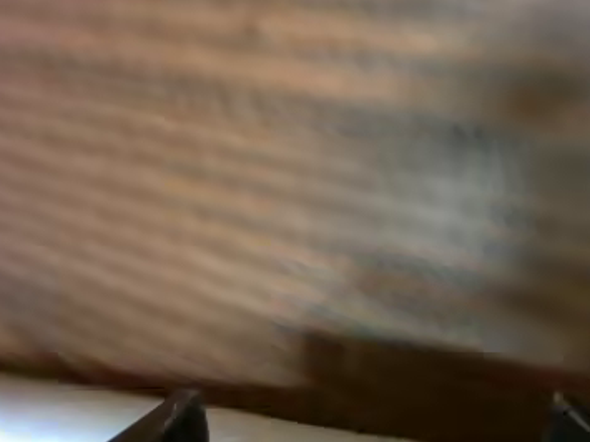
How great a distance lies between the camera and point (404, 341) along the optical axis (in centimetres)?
11.8

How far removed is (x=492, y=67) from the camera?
10.3 cm

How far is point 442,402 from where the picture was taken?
116 mm

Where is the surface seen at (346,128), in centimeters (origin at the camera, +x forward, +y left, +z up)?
(11.8, -1.2, 2.0)

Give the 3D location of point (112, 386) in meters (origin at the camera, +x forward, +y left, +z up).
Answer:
(0.156, 0.049, -0.046)

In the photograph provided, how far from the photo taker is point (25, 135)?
158mm

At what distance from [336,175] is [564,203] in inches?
1.91

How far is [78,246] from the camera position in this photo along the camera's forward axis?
15.4 cm

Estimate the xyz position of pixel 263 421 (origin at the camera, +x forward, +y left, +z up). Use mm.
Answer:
(127, 7, -46)

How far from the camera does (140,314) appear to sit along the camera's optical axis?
0.149 m

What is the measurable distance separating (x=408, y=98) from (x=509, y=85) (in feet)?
0.068

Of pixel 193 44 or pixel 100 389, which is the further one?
pixel 100 389

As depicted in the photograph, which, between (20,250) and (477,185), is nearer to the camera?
(477,185)

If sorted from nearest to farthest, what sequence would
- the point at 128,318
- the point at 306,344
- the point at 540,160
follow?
the point at 540,160
the point at 306,344
the point at 128,318

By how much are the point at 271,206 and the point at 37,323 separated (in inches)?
3.28

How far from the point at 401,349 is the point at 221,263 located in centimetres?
4.8

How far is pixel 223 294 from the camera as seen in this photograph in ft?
0.449

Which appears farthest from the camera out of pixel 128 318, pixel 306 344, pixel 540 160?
pixel 128 318

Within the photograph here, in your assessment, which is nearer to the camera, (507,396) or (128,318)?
(507,396)

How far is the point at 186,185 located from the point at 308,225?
0.033m

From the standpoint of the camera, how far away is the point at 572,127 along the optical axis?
0.322 ft

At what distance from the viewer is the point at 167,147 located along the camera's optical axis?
139 mm

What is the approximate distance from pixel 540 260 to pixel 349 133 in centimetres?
4.8
